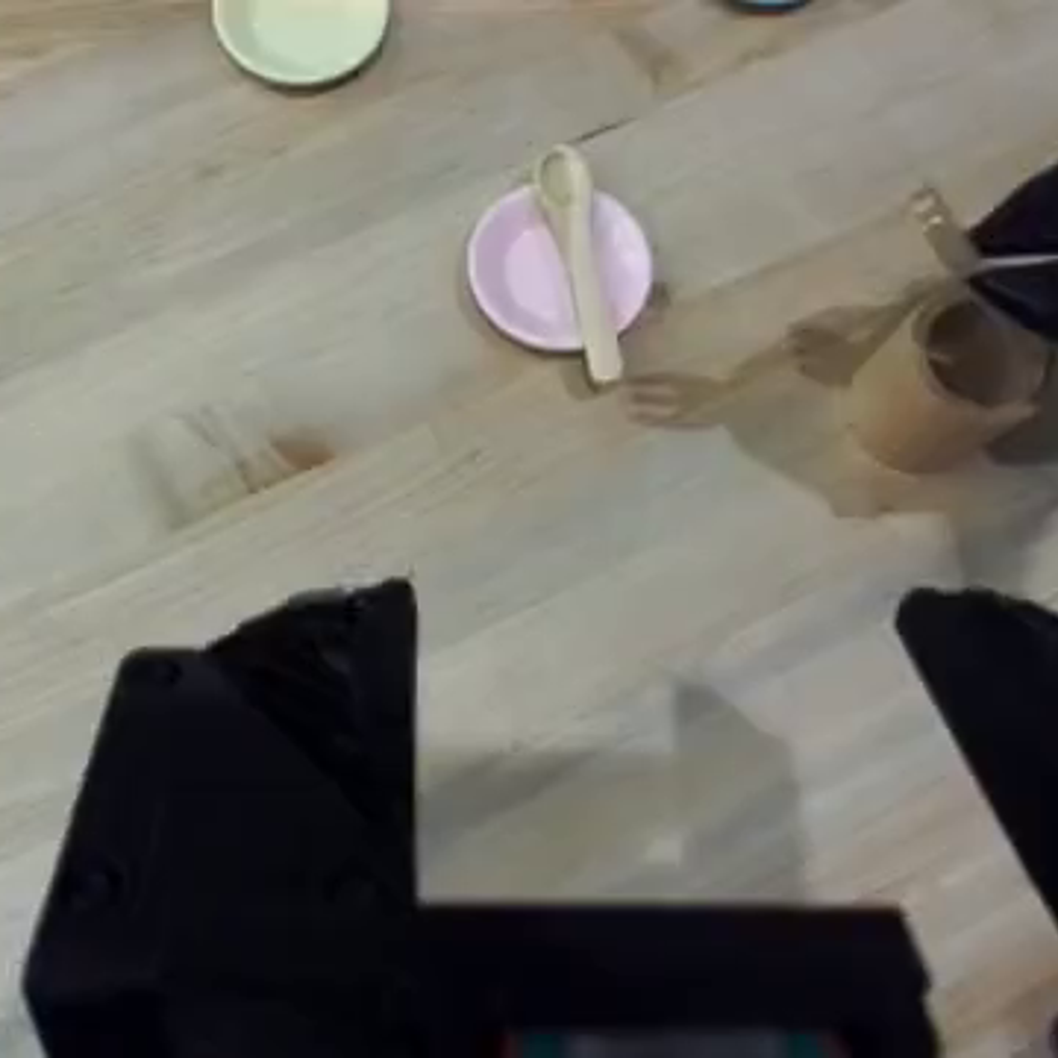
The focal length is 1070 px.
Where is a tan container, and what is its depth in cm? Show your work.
Location: (930, 407)
Opposite edges: (891, 335), (997, 437)
Size in the image = sqrt((997 - 891)^2 + (437 - 335)^2) = 147 px
Physical size: about 5.5 cm
Distance = focal length * physical size / size in the image = 1070 * 5.5 / 147 = 40.0 cm
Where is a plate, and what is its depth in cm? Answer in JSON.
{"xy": [518, 283], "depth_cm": 46.6}
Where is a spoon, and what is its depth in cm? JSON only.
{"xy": [562, 177], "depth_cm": 46.4}
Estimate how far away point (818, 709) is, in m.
0.427
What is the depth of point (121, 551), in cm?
43.6
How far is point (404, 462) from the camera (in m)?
0.448
